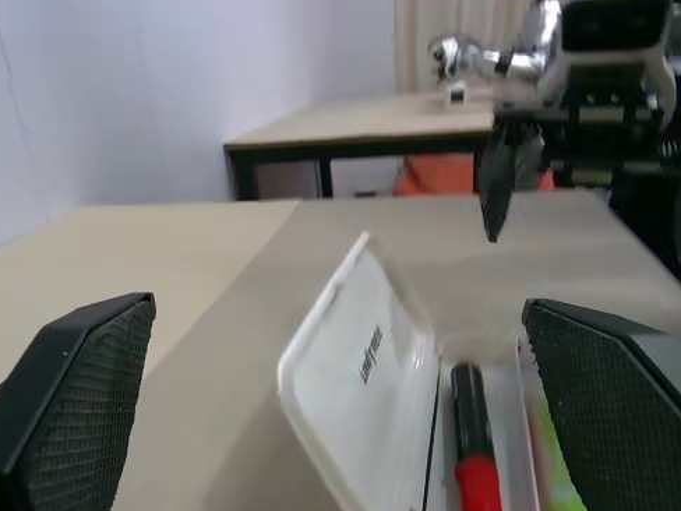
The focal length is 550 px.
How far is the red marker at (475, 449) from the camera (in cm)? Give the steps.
Real size ~ 1.7 cm
Endpoints: (458, 452), (493, 446)
Size in pixels = sqrt((493 - 458)**2 + (452 - 446)**2) = 36 px
Distance = focal length * real size / size in pixels = 550 * 1.7 / 36 = 26.0 cm
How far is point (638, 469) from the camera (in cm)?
7.0
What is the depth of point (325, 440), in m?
0.191
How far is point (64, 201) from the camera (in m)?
0.859
